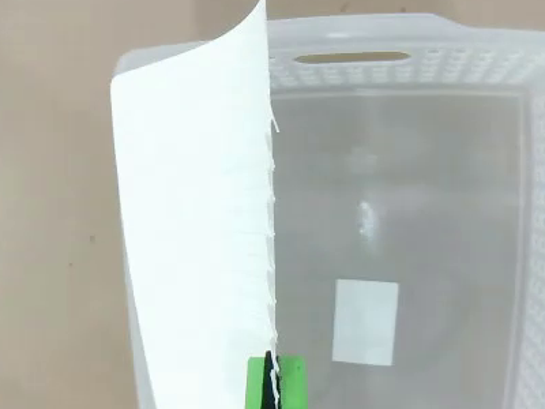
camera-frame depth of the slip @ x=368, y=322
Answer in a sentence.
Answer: Looking through the camera, the slip @ x=368, y=322 is about 0.27 m away.
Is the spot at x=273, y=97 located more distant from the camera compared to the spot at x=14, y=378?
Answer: Nope.
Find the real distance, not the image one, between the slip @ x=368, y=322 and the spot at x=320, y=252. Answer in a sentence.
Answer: The estimated distance from the spot at x=320, y=252 to the slip @ x=368, y=322 is 0.05 m.
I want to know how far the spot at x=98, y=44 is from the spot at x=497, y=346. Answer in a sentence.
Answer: The Euclidean distance from the spot at x=98, y=44 to the spot at x=497, y=346 measures 0.31 m.
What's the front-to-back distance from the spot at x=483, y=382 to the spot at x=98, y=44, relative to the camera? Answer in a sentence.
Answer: The spot at x=98, y=44 is more remote from the camera than the spot at x=483, y=382 by 0.04 m.
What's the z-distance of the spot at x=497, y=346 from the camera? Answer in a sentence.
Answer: From the look of it, the spot at x=497, y=346 is 0.26 m from the camera.
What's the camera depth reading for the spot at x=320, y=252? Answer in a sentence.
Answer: The z-distance from the camera to the spot at x=320, y=252 is 0.28 m.
